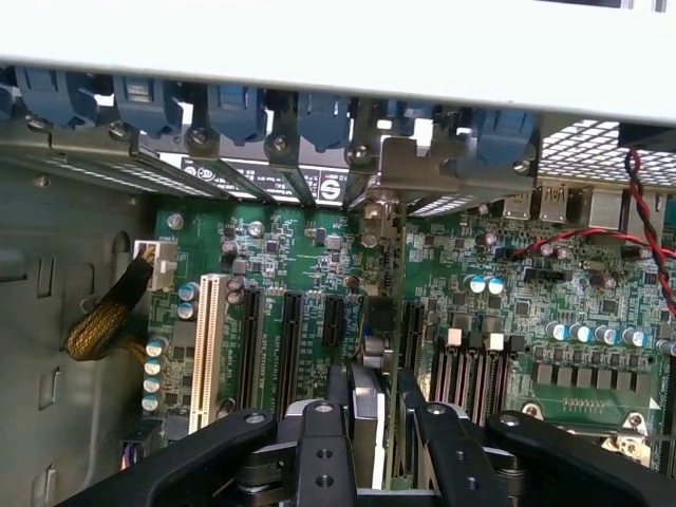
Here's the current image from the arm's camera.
Assess if the spot at pixel (145,439) is at a larger distance from the camera than the gpu at (365,397). True or false?
true
So how far away from us is the motherboard at (507,307) in this picture? No need to be exact. Reply in plain English.
Measured from the camera, the motherboard at (507,307) is 217 mm away.
Determine the distance from the motherboard at (507,307) to the gpu at (365,397). No need to be exact. Reply in plain English.
The straight-line distance between the motherboard at (507,307) and the gpu at (365,397) is 118 mm.
how far the spot at pixel (377,268) from the spot at pixel (560,104)
No need to be exact. Reply in plain English.
The estimated distance from the spot at pixel (560,104) to the spot at pixel (377,268) is 157 mm.
Report the depth value at the spot at pixel (377,268). No need to be exact. Reply in plain English.
The spot at pixel (377,268) lies at roughly 216 mm from the camera.
Tell me the distance from the camera to the spot at pixel (648,476). No need to be exact. Reply in plain English.
The spot at pixel (648,476) sits 79 mm from the camera.
depth check: the spot at pixel (560,104) beyond the spot at pixel (333,213)? True or false?
false
